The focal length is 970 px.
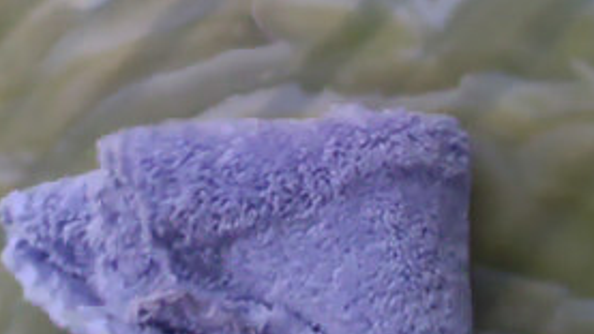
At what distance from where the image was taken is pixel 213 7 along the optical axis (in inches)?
10.99

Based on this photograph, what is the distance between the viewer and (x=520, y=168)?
0.286 m

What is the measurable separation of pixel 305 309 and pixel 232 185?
0.033 metres

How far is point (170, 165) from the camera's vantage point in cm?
22.1

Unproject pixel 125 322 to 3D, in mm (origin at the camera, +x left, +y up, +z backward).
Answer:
(39, -35, -220)

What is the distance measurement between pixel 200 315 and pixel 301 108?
87 mm

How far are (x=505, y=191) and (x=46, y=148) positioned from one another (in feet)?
0.447

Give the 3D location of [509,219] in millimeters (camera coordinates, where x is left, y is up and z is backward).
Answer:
(-63, -16, -288)

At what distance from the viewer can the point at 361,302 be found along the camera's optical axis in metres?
0.220

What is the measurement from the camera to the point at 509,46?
280mm

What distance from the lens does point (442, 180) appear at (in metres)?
0.231

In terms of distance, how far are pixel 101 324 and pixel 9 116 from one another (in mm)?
90

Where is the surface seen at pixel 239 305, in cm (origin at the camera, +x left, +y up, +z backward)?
(1.3, -3.1, -21.8)

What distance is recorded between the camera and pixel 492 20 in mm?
279

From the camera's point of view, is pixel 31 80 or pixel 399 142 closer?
pixel 399 142

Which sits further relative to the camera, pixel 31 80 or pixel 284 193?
pixel 31 80

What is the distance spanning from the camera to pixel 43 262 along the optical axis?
0.228 m

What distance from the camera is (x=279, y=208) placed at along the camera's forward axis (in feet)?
0.732

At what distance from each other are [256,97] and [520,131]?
78mm

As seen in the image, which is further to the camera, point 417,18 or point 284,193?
point 417,18

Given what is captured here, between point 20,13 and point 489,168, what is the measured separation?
14.4cm
